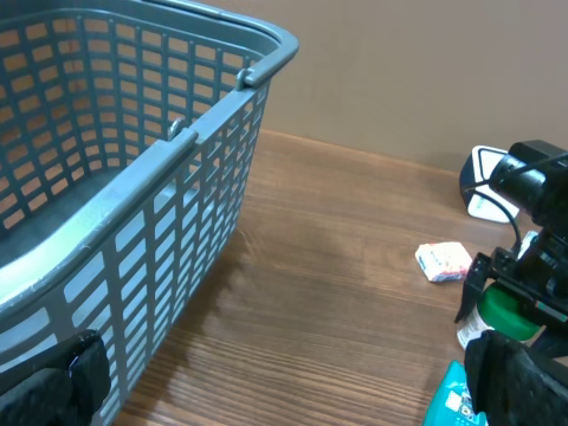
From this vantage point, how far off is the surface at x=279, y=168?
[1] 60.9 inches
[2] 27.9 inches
[2]
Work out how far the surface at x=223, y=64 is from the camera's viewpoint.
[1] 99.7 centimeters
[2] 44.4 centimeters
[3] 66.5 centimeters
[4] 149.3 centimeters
[2]
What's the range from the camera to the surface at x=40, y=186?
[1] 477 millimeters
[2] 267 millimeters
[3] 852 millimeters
[1]
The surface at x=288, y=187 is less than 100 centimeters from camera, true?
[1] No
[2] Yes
[2]
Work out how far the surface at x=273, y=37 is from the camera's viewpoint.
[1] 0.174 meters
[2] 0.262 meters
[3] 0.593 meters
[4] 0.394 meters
[4]
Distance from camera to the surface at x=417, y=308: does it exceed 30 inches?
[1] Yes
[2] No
[2]
